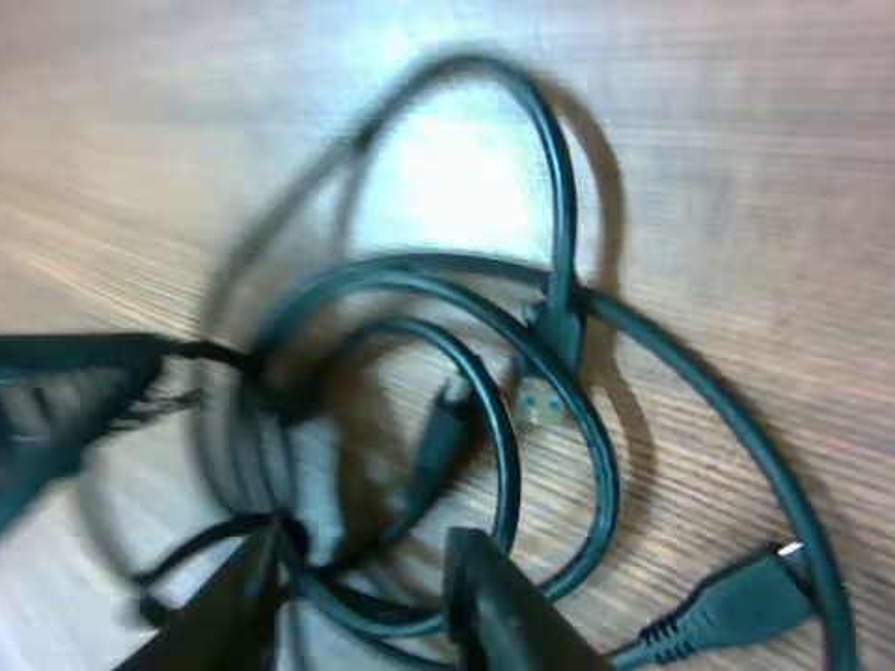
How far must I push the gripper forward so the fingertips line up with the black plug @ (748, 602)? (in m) Around 0.024 meters
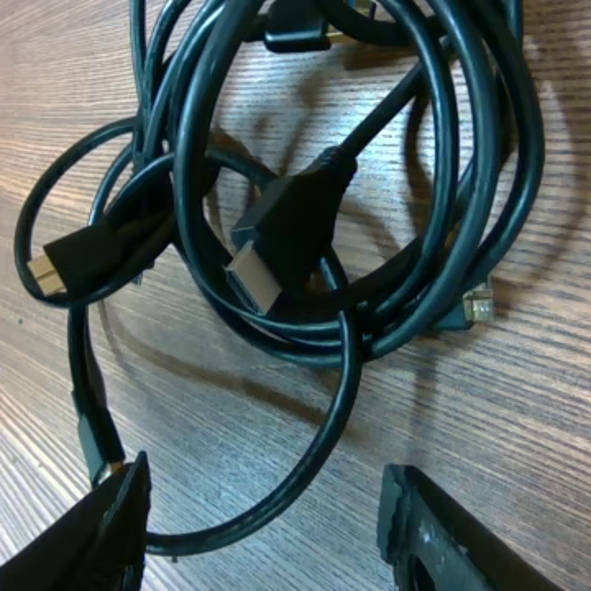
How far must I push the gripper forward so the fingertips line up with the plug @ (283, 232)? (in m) Around 0.046 meters
